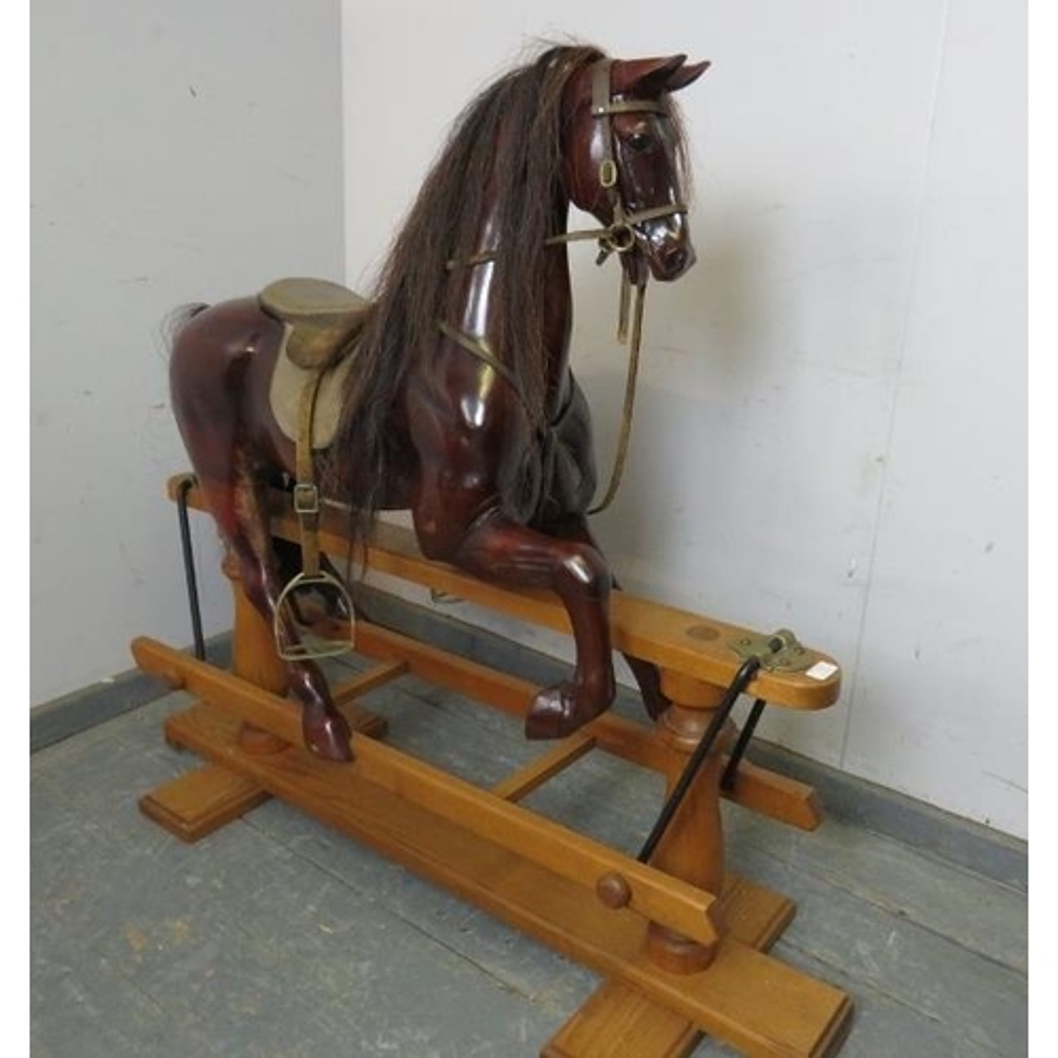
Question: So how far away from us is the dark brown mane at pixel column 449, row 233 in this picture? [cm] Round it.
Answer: About 183 cm.

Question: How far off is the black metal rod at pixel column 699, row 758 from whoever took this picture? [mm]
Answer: About 1843 mm.

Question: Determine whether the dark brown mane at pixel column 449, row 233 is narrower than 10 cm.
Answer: No.

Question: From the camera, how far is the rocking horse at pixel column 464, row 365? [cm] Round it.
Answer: About 182 cm.

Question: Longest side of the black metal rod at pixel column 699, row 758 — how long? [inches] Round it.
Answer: About 11 in.

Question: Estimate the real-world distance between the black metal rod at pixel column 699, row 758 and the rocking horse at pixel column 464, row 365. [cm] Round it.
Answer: About 56 cm.

